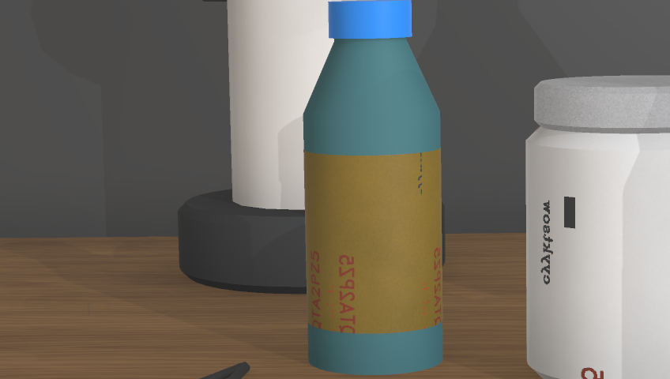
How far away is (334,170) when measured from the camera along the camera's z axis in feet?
1.91

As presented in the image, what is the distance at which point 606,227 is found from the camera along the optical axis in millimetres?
535

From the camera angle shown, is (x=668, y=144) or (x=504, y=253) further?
(x=504, y=253)

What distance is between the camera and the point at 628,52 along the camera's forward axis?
0.89 metres

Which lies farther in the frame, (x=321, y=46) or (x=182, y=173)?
(x=182, y=173)

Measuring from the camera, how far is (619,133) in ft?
1.75

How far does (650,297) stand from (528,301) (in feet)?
0.16

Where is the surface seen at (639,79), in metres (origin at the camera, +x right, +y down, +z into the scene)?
(0.105, -0.038, 0.570)

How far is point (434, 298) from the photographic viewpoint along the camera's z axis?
0.60 metres

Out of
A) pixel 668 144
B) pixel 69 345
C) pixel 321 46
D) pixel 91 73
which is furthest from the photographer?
pixel 91 73

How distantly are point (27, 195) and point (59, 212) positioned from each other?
2.0 cm

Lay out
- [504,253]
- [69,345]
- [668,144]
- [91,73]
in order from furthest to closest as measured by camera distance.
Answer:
[91,73] > [504,253] > [69,345] > [668,144]

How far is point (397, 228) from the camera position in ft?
1.91

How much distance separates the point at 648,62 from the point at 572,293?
1.219 feet

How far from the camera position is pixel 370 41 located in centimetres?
58.4

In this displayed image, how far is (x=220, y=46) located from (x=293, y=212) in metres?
0.18

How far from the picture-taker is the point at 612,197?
53.3 cm

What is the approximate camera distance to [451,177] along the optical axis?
90.4 centimetres

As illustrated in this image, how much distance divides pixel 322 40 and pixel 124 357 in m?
0.20

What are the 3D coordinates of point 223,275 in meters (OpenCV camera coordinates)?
(-0.051, 0.039, 0.751)

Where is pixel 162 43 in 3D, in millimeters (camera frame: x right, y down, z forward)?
(-94, -80, 904)

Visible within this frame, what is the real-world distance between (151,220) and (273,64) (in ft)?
0.63
